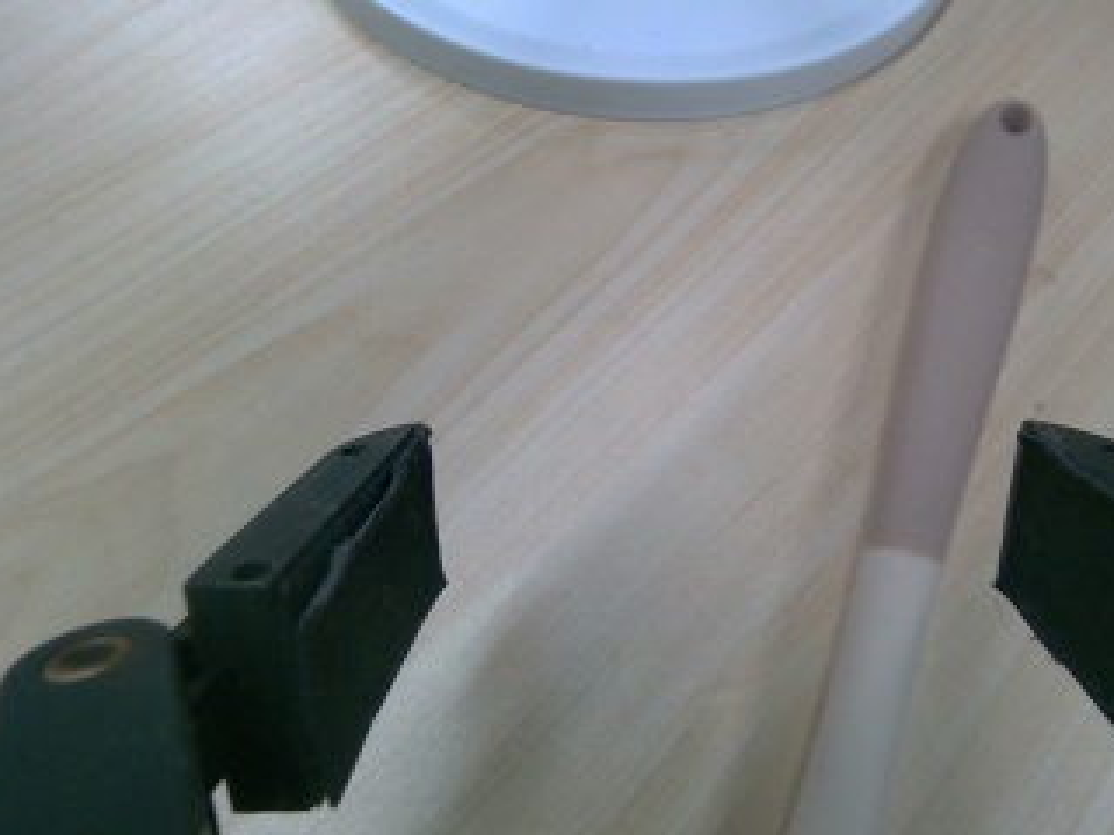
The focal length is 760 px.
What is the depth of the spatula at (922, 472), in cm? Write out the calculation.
Real size ≈ 2.0 cm
Edge pixels: (878, 461), (966, 483)
Size in pixels = √((966 − 878)² + (483 − 461)²) = 91 px
Depth = focal length × real size ÷ size in pixels = 760 × 2.0 ÷ 91 = 16.7 cm
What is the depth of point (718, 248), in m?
0.183
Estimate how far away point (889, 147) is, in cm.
20.0
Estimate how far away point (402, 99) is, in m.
0.195
